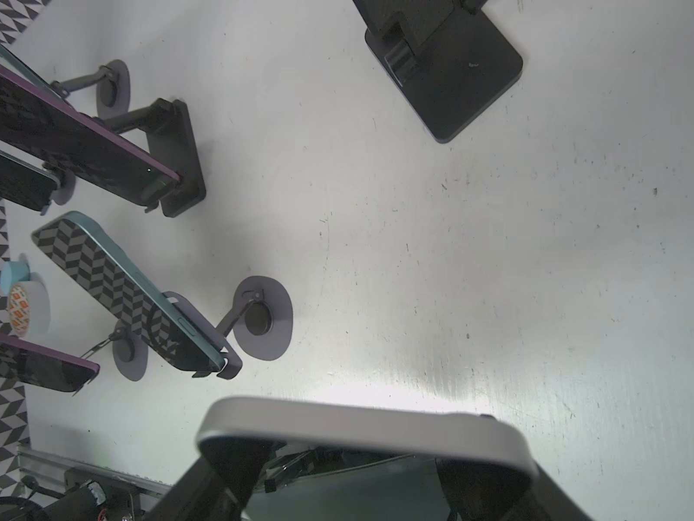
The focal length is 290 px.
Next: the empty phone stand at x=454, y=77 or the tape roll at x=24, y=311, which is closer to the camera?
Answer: the empty phone stand
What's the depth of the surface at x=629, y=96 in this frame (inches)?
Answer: 7.2 inches
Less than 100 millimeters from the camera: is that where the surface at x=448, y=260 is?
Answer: no
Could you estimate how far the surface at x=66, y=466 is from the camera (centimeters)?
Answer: 48.0 centimeters
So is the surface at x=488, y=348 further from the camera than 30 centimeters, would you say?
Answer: no
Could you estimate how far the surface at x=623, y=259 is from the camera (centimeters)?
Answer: 18.1 centimeters
